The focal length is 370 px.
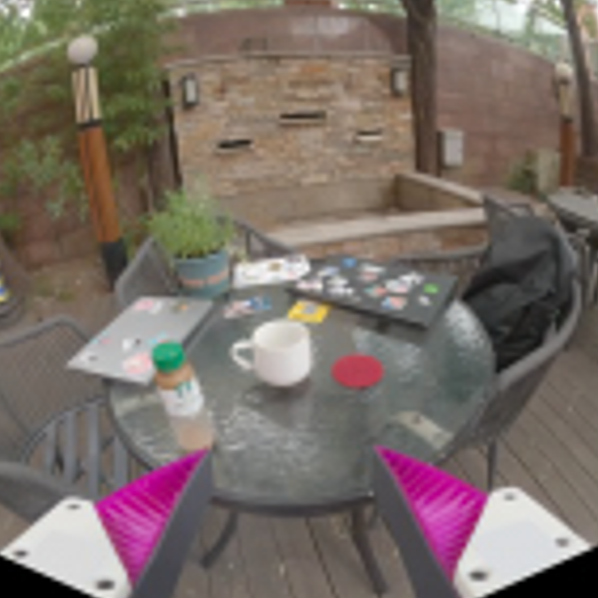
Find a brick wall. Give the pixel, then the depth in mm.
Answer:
(290, 112), 3434 mm

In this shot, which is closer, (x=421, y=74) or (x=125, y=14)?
(x=125, y=14)

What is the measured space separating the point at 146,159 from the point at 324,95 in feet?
6.25

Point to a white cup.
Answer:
[277,354]

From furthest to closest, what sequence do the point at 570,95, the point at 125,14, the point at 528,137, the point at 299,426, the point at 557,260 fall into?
the point at 528,137 → the point at 570,95 → the point at 125,14 → the point at 557,260 → the point at 299,426

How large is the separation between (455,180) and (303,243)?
308.5cm

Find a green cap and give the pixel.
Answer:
[167,358]

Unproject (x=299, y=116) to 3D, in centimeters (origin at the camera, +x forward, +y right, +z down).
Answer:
(346.5, 1.0, -185.8)

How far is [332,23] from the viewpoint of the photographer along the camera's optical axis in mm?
3152

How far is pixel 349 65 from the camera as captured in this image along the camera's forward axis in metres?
3.34

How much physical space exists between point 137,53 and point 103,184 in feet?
3.84

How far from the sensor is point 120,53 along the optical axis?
2.26 meters

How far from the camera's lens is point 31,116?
2222 mm

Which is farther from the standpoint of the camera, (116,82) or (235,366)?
(116,82)

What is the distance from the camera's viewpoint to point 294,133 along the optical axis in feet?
11.61

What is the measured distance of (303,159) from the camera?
367.3cm

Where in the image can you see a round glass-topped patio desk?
(345, 430)

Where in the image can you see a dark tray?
(379, 290)

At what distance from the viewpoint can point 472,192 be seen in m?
3.10

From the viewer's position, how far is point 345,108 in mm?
3537

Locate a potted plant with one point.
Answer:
(192, 243)

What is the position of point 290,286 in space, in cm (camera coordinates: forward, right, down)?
(95.1, -2.1, -3.3)

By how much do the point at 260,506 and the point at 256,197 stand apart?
356.5cm
